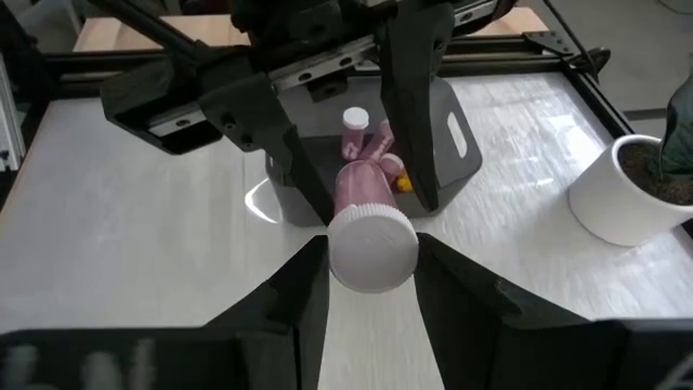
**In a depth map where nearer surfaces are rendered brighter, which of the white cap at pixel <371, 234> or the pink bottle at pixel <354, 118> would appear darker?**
the pink bottle

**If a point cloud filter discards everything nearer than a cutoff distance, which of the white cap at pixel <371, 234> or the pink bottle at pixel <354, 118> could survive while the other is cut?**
the pink bottle

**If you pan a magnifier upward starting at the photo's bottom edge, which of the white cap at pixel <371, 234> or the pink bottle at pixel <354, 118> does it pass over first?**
the white cap

